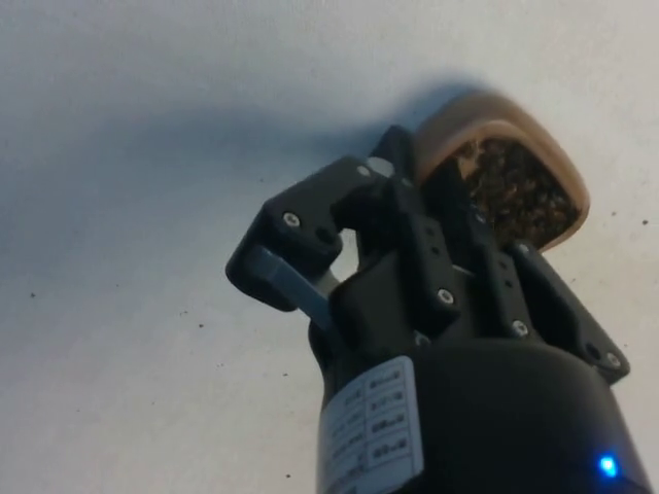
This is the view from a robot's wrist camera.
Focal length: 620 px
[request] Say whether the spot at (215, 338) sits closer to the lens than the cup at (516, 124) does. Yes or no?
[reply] no
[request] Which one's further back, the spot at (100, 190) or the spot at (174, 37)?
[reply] spot at (100, 190)
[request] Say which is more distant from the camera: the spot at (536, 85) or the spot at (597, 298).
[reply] spot at (597, 298)
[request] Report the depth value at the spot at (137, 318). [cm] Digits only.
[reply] 31.6
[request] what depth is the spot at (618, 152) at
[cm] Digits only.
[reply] 27.9
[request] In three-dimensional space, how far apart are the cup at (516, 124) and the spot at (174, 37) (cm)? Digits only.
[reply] 13.0
